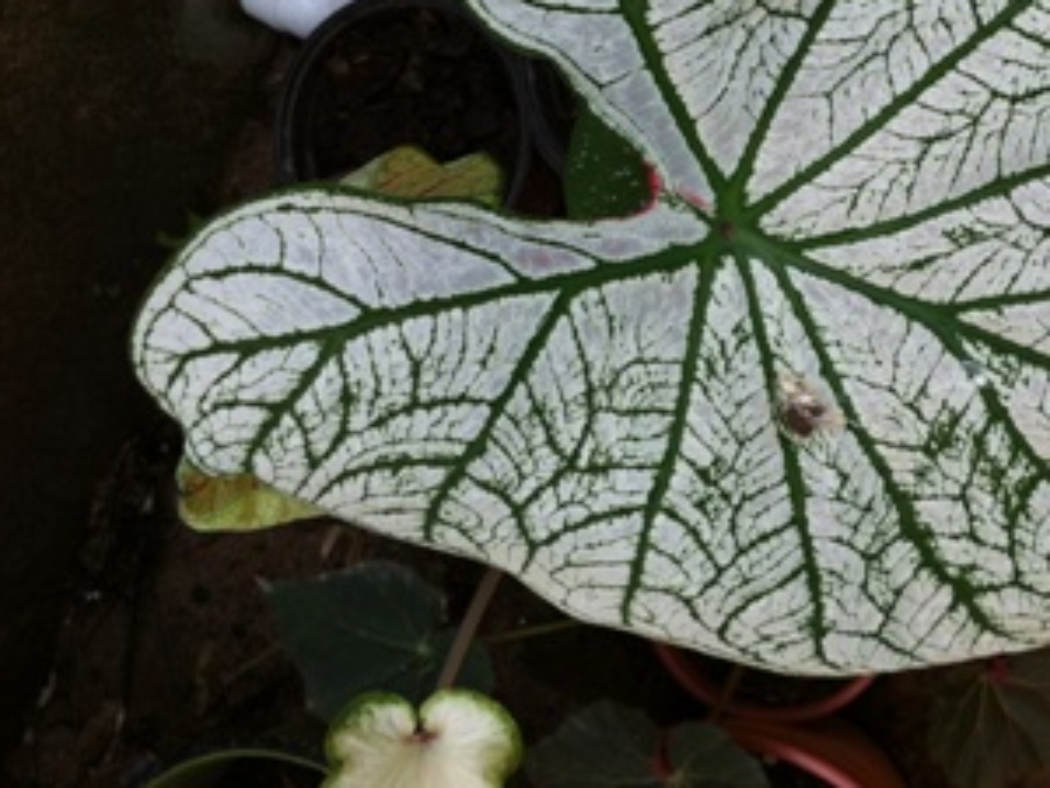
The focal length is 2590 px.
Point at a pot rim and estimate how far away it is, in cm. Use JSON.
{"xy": [376, 8], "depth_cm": 101.2}
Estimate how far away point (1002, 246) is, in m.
0.76
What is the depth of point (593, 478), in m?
0.77
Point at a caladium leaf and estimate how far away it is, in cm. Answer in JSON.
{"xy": [827, 229], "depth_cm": 76.7}
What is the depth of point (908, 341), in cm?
76.5
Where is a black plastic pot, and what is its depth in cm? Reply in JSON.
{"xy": [404, 89], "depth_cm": 103.6}
